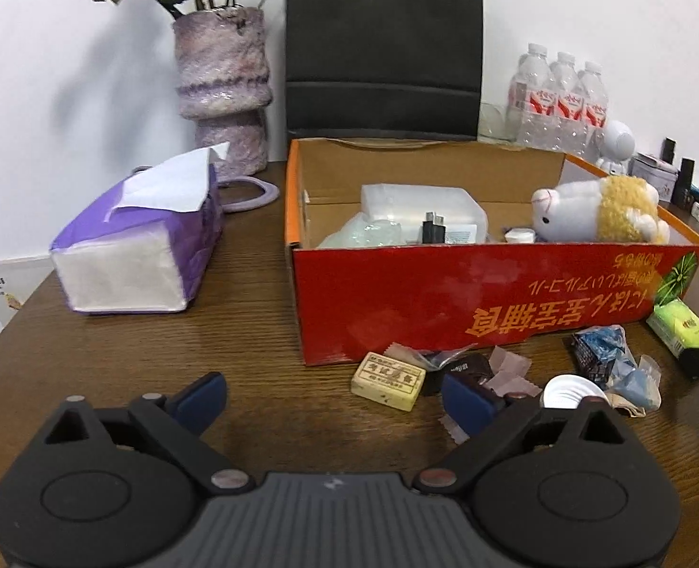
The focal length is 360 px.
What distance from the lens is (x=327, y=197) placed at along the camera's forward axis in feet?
1.19

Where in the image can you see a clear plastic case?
(423, 211)

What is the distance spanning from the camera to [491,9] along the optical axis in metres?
0.42

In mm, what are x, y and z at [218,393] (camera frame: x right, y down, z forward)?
(-49, 41, 123)

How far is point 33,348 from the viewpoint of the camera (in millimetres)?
182

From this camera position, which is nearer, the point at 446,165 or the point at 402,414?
the point at 402,414

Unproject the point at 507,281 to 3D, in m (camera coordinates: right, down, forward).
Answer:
(0.078, -0.001, 0.163)

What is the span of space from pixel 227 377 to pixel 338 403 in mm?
62

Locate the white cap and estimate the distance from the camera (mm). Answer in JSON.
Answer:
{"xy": [570, 392], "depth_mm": 147}

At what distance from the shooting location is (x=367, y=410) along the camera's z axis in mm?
163

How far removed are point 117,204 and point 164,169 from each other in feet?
0.16

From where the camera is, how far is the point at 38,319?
0.21 metres

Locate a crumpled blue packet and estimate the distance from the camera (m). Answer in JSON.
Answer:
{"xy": [618, 363], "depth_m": 0.150}

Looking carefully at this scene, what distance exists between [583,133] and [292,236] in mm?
608

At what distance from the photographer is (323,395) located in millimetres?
170

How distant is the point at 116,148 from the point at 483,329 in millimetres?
654

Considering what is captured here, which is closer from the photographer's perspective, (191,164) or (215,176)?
(191,164)

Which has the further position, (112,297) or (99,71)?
(99,71)

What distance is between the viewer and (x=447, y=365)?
174 mm

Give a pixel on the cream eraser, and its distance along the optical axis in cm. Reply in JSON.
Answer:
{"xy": [389, 381], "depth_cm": 16.3}

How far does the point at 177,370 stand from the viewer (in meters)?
0.18
